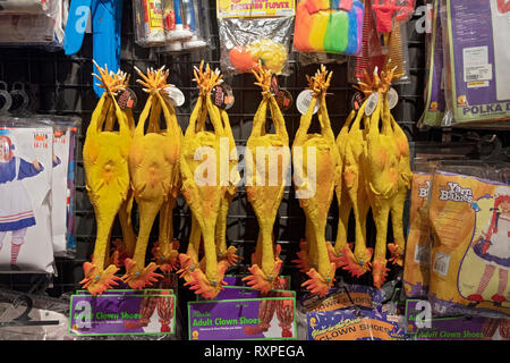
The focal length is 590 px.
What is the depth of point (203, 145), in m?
1.280
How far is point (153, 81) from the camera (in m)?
1.280
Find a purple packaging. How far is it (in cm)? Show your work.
Pixel: (243, 319)
Edges: (188, 321), (295, 318)
Apparent size = sqrt((295 - 188)^2 + (321 - 318)^2) = 107 px
Real size: about 24.1 cm
Depth = focal length * real size / apparent size = 590 * 24.1 / 107 = 132.9 cm
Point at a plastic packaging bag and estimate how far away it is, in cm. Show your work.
Pixel: (418, 235)
Edges: (415, 296), (422, 162)
Apparent size = sqrt((422 - 415)^2 + (296 - 162)^2) = 134 px
Real size: about 31.6 cm
Depth = focal length * real size / apparent size = 590 * 31.6 / 134 = 139.1 cm
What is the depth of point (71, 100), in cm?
146.7
